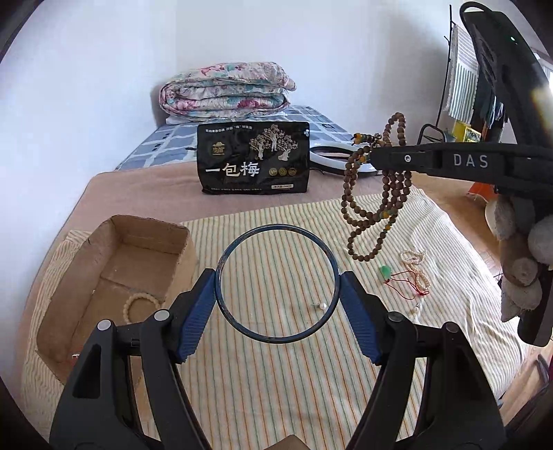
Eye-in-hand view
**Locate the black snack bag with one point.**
column 254, row 158

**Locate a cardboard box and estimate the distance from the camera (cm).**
column 114, row 277, 25.0 centimeters

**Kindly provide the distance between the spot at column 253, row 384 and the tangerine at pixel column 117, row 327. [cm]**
Tangerine not visible.

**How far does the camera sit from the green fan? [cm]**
Green fan not found.

